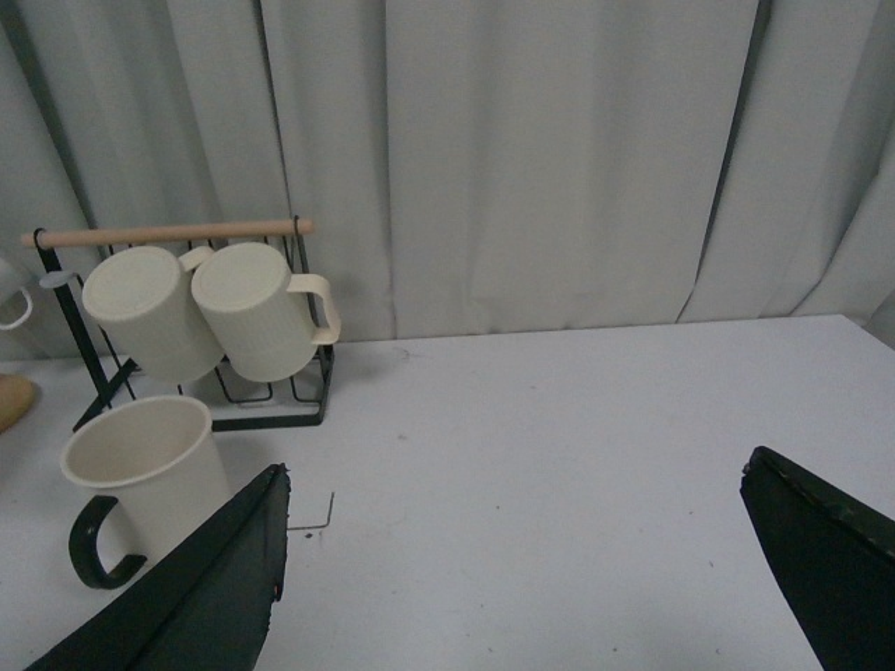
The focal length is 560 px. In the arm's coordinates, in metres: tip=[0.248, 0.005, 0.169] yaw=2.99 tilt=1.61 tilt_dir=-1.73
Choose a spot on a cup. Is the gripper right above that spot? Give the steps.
Cup: at (144, 457)
Spot straight below the gripper: below the image
Error right in the image ≈ -0.249 m
Error up in the image ≈ 0.260 m
Image right, in the arm's axes = (cos(yaw), sin(yaw)) = (cos(2.99), sin(2.99)) = (-0.989, 0.151)
Image up, in the arm's axes = (-sin(yaw), cos(yaw)) = (-0.151, -0.989)
Move = error right * image right + error up * image up = -0.249 * (-0.989, 0.151) + 0.260 * (-0.151, -0.989) = (0.207, -0.295) m
New position = tip + move = (0.248, 0.005) + (0.207, -0.295) = (0.455, -0.290) m
Length of the move = sqrt(0.207^2 + (-0.295)^2) = 0.360 m
Lined up (within 0.02 m)? 0.360 >= 0.02, so no
